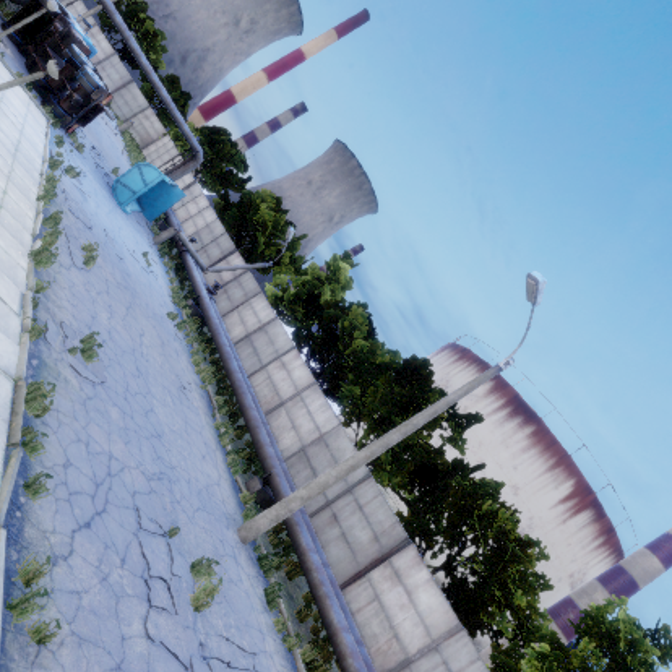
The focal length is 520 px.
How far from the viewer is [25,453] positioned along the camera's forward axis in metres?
7.64

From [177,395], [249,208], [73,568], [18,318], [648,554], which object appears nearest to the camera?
[73,568]

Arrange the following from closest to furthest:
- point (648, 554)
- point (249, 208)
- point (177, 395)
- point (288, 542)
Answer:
point (177, 395) < point (288, 542) < point (249, 208) < point (648, 554)

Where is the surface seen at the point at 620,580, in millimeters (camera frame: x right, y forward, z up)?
(35244, 65514, -30289)

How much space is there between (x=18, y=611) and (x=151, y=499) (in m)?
4.74

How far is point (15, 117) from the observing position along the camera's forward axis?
58.2ft

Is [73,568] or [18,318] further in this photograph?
[18,318]

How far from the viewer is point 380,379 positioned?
78.2 feet

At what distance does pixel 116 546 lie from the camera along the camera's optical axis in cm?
844

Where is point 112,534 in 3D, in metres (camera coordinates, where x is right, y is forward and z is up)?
(-3.68, 8.53, -3.26)

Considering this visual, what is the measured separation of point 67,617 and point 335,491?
44.9 ft

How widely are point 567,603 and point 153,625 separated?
72200mm

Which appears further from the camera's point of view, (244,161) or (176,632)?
(244,161)

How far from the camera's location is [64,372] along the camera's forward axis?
10.3 m

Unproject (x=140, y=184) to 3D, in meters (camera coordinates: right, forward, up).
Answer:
(-10.08, 26.38, 7.80)

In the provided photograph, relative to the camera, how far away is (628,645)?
1609cm

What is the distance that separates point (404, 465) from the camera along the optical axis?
2108 centimetres

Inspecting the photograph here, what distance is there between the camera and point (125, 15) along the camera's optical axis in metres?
55.9

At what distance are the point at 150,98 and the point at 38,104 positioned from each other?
41998 mm

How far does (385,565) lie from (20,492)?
42.3ft

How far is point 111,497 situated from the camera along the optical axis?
917 centimetres

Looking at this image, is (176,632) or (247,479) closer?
(176,632)

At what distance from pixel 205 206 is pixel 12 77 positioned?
2043cm
